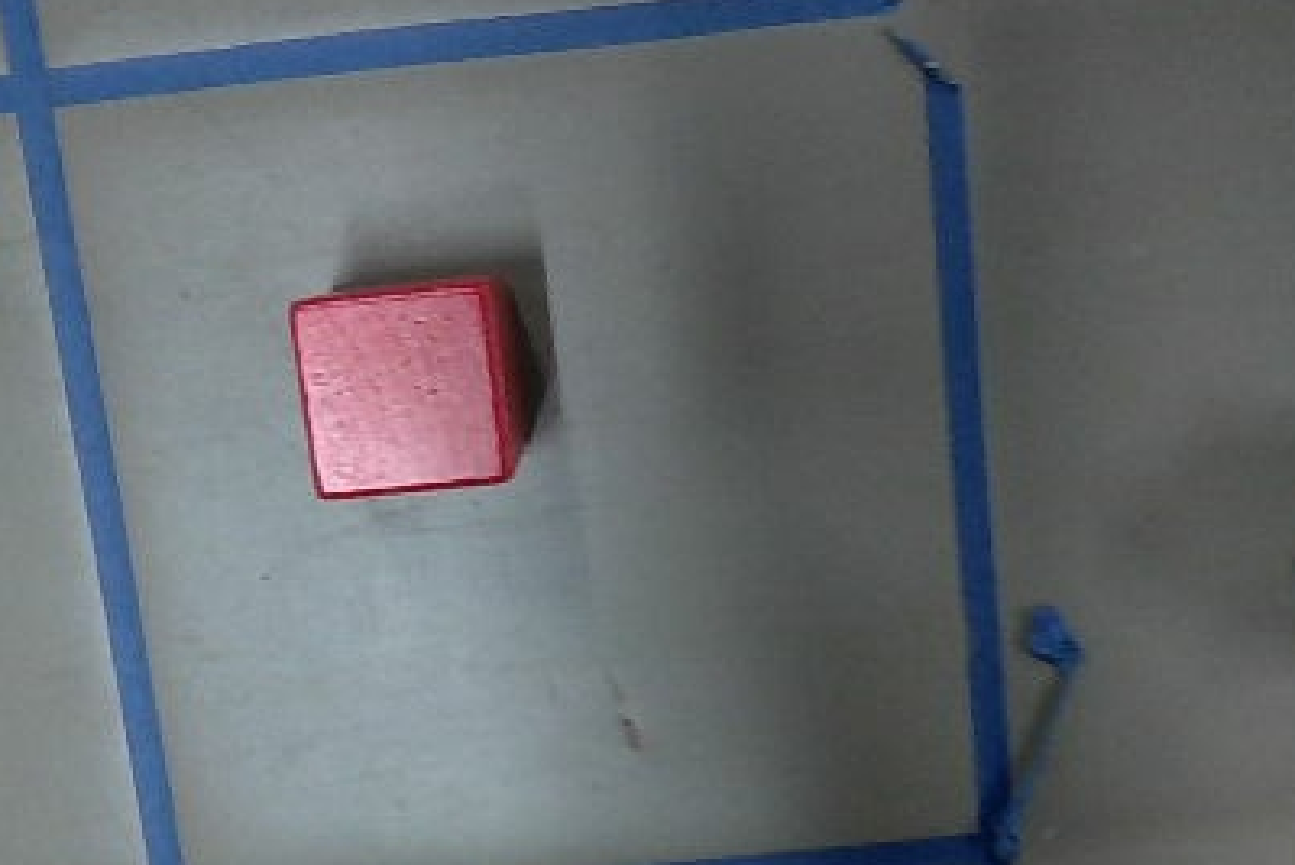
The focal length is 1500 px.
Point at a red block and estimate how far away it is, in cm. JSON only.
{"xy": [412, 370], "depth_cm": 36.0}
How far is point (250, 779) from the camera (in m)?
0.429
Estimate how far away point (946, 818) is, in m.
0.431
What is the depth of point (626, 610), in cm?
42.1
